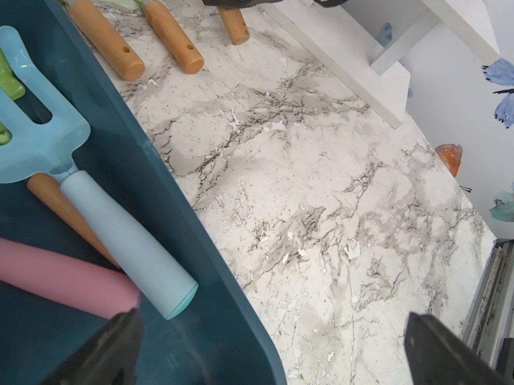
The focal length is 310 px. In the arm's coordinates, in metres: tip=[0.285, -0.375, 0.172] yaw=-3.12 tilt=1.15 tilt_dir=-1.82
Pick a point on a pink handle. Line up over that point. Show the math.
Pink handle: pixel (33, 271)
Going straight down, the gripper lands at: (154, 353)
Offset right in the image ≈ -0.079 m
Offset up in the image ≈ 0.034 m
Image right, in the arm's axes = (cos(yaw), sin(yaw)) = (cos(-3.12), sin(-3.12)) = (-1.000, -0.022)
Image up, in the arm's axes = (-sin(yaw), cos(yaw)) = (0.022, -1.000)
Move = offset right × image right + offset up × image up = -0.079 × (-1.000, -0.022) + 0.034 × (0.022, -1.000) = (0.080, -0.032) m
New position = tip + move = (0.285, -0.375) + (0.080, -0.032) = (0.365, -0.407) m
Distance to move = √(0.080² + (-0.032)²) = 0.086 m
Lined up to begin with (within 0.02 m)? 0.086 ≥ 0.02, so no
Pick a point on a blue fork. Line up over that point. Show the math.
Blue fork: pixel (13, 126)
Going straight down, the gripper lands at: (154, 353)
Offset right in the image ≈ -0.120 m
Offset up in the image ≈ 0.114 m
Image right, in the arm's axes = (cos(yaw), sin(yaw)) = (cos(-3.12), sin(-3.12)) = (-1.000, -0.022)
Image up, in the arm's axes = (-sin(yaw), cos(yaw)) = (0.022, -1.000)
Move = offset right × image right + offset up × image up = -0.120 × (-1.000, -0.022) + 0.114 × (0.022, -1.000) = (0.123, -0.111) m
New position = tip + move = (0.285, -0.375) + (0.123, -0.111) = (0.408, -0.486) m
Distance to move = √(0.123² + (-0.111)²) = 0.166 m
Lined up to begin with (within 0.02 m)? 0.166 ≥ 0.02, so no
